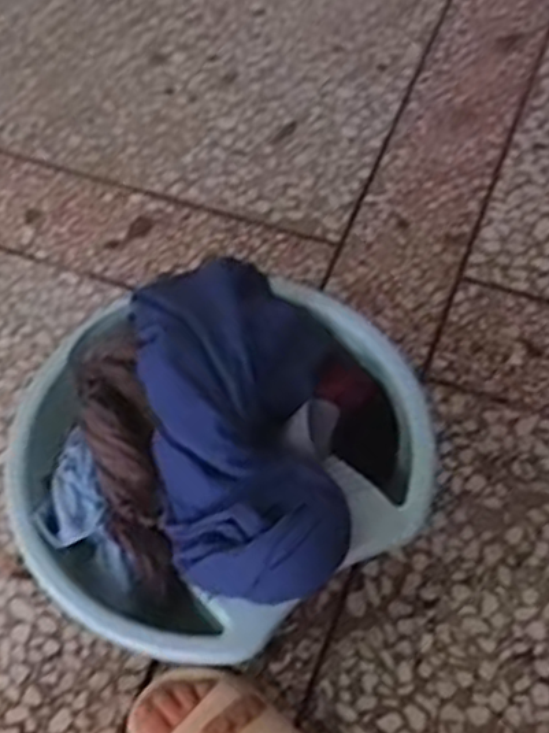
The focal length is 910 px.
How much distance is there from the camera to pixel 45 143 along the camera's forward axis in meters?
1.16

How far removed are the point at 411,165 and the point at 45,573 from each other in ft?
2.15

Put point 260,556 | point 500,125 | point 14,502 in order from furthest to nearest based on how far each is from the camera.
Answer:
point 500,125, point 14,502, point 260,556

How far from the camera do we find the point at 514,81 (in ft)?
3.78

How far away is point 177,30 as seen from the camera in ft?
4.12

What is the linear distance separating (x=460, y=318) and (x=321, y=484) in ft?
1.15

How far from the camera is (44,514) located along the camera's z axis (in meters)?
0.74

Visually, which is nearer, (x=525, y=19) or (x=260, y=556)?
(x=260, y=556)

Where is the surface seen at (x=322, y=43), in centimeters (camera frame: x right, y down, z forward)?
(6.2, -42.0, 122.1)

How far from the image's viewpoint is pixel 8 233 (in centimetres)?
108.2

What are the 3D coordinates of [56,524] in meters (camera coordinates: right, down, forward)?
(-0.179, 0.130, 0.735)

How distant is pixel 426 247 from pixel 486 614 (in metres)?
0.42

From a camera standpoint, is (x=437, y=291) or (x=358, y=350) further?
(x=437, y=291)

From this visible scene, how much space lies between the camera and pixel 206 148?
44.74 inches

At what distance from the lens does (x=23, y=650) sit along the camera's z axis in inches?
31.56

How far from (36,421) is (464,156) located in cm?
60.8

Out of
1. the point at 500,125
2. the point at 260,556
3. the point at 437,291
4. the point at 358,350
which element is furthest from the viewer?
the point at 500,125

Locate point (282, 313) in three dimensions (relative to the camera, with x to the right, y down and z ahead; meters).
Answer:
(0.007, -0.047, 0.822)

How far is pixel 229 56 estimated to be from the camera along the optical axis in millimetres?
1222

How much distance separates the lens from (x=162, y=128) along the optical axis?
45.58 inches

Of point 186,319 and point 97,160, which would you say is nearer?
point 186,319

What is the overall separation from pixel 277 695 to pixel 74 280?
51.8 centimetres

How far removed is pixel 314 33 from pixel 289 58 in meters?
0.05
